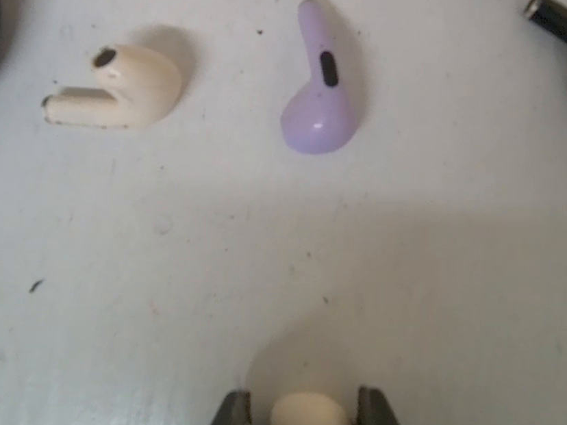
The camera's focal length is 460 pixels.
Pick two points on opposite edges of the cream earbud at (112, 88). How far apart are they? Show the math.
Real size ≈ 1.8 cm
Opposite edges: (112, 46), (112, 127)
Size in the image = 127 - 46 = 81 px
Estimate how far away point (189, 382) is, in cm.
10.0
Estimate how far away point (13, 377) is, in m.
0.10
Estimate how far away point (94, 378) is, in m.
0.10
